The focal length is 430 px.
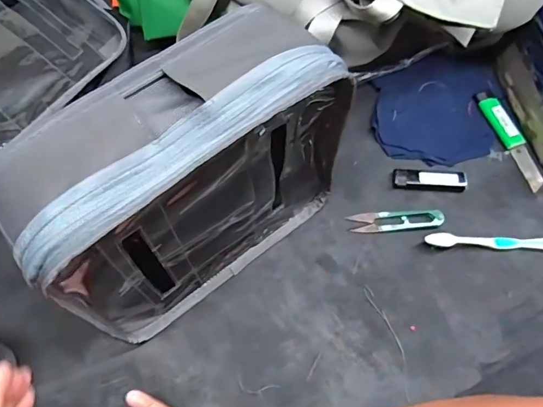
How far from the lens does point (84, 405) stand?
15.74 inches

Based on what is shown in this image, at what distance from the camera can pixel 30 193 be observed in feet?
0.868

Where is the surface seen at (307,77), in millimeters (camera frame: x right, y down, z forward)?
(24, -87, 302)

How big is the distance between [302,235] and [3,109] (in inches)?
14.46

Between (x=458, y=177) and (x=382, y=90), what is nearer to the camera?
(x=458, y=177)

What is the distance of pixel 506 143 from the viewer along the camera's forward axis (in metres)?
0.533

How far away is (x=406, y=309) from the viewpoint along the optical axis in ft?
1.474

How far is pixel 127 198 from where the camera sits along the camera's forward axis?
263 mm

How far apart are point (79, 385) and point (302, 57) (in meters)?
0.365

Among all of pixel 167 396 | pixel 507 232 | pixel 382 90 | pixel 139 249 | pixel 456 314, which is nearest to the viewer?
pixel 139 249

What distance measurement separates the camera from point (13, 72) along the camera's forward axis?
0.495 m

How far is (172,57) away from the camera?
0.306 meters

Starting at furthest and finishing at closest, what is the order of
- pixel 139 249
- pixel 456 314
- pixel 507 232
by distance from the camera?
pixel 507 232 → pixel 456 314 → pixel 139 249

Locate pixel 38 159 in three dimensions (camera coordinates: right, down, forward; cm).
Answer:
(-15.1, -2.8, 27.2)

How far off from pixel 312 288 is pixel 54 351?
0.892 feet

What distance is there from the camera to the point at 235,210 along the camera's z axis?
0.380 m

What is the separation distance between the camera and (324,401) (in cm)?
40.9

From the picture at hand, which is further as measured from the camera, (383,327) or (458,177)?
(458,177)

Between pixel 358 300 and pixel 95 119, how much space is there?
311 mm

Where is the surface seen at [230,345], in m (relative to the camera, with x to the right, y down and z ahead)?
(-0.042, 0.142, 0.428)

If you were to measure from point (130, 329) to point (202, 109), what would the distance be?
0.830 feet

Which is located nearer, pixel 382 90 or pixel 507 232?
pixel 507 232

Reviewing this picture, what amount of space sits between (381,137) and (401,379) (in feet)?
0.900
